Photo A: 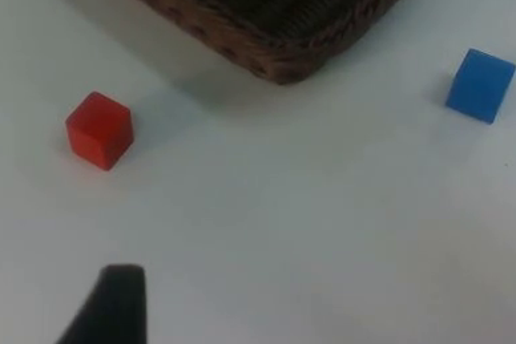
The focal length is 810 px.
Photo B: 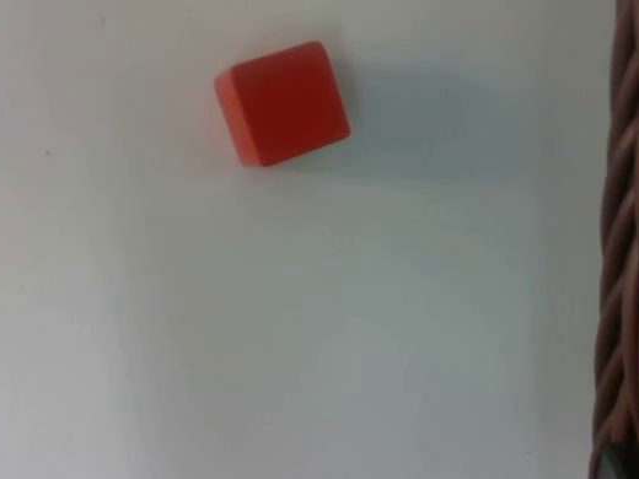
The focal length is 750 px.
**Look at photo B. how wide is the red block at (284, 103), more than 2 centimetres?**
yep

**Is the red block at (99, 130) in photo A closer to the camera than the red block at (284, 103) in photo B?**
nope

